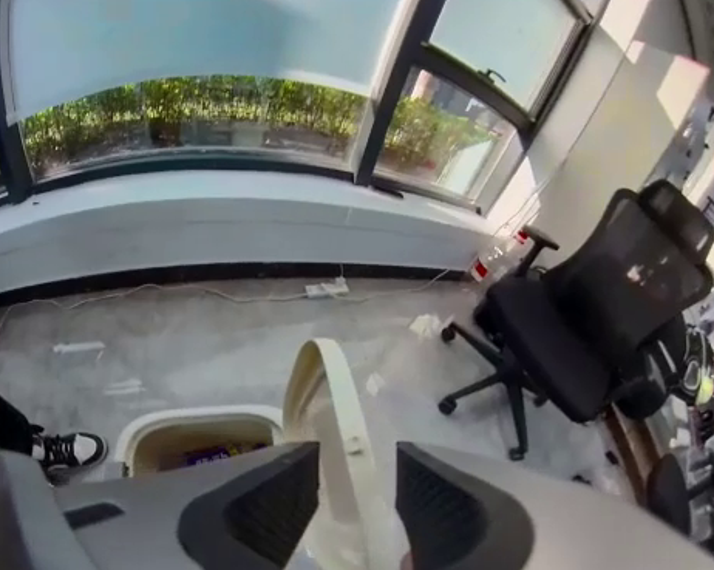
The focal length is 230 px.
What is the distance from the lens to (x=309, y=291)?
99.9cm

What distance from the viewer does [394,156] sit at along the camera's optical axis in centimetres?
121.8

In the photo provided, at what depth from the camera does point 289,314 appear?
35.74 inches

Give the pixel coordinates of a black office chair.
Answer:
[586, 329]

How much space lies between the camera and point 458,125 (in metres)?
1.158

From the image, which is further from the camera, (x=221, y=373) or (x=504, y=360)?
(x=504, y=360)

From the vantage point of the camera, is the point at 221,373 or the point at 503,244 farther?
the point at 503,244

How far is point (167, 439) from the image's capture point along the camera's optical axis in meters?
0.239

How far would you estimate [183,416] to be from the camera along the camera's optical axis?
0.244 metres

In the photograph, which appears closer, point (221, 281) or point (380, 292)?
point (221, 281)

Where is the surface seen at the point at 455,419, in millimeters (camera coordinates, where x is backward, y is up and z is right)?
(-751, -497, 378)

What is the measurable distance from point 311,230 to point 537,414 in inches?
53.19

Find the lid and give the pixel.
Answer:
[340, 454]

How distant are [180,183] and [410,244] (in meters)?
1.013

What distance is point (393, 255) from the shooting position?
3.815 ft

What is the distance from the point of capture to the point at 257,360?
727mm

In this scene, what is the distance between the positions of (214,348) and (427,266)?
3.627ft

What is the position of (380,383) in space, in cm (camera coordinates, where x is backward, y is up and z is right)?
(-78.9, -35.5, 8.8)

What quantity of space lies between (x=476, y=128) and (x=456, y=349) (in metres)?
1.253
